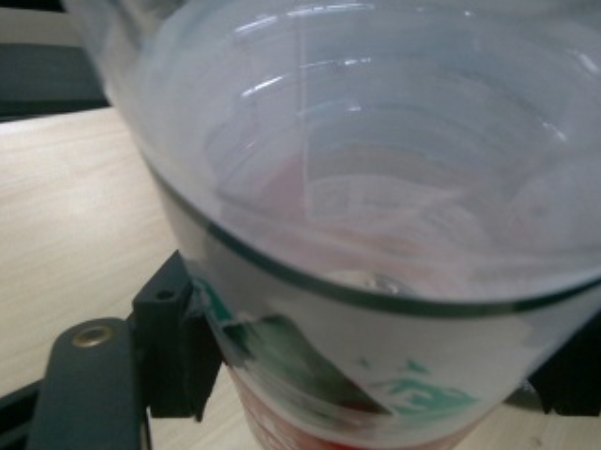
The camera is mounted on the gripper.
Is the point at <19, 109> less than 200 cm away from where the picture was taken?
Yes.
which of the point at <64, 145> and the point at <61, 74> does the camera see from farther away
The point at <61, 74>.
Is the point at <70, 284> set back farther from the camera than the point at <17, 192>?
No.
how about the point at <61, 154>, is it farther than 20 cm from the camera
Yes.
Between the point at <61, 74> and the point at <70, 284>, what's the distance?
About 92.3 cm.
Can you tell how far the point at <126, 162> is from the camera?
About 34.7 cm.
